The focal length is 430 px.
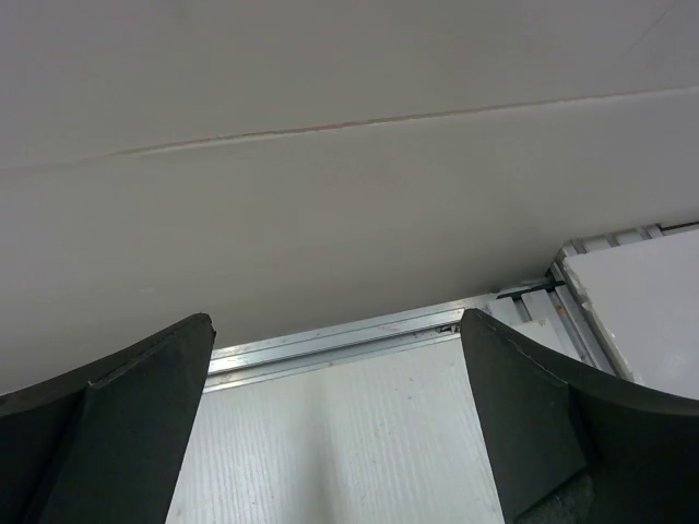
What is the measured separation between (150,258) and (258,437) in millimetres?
125

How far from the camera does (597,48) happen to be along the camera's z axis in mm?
196

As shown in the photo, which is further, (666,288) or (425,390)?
(666,288)

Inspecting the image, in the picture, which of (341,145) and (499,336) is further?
(341,145)

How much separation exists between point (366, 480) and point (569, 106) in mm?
234

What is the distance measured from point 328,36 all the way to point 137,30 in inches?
2.60

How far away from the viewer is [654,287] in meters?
0.313

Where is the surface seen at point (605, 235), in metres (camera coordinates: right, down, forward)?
(0.204, -0.024, 0.344)

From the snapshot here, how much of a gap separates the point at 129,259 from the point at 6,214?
0.061 metres

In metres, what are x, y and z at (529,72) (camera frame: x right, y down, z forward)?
(0.082, -0.089, 0.197)

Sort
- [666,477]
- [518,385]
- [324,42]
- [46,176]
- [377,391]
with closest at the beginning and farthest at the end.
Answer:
[666,477], [518,385], [324,42], [46,176], [377,391]

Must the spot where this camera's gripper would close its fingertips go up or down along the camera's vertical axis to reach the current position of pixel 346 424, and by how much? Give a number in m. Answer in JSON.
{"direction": "down", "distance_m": 0.079}

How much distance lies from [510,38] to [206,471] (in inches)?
10.84

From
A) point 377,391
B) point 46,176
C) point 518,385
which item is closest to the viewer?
point 518,385

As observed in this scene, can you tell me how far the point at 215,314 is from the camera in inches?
12.18

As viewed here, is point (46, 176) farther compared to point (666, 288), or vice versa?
point (666, 288)

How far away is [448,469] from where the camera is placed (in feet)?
0.830

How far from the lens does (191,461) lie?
0.256 m

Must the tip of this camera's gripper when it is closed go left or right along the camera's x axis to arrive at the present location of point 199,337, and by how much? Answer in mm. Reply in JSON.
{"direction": "left", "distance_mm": 43}

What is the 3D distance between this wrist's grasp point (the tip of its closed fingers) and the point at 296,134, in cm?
9.5

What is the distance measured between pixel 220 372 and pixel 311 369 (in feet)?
0.202

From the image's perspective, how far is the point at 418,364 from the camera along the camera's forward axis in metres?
0.287

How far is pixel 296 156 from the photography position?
20.8cm

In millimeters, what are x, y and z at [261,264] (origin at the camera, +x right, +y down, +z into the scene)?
(-58, 0, 276)

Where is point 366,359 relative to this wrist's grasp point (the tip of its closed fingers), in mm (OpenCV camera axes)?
(15, 44, 140)

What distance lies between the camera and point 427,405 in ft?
0.896

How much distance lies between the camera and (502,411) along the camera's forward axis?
10.9cm
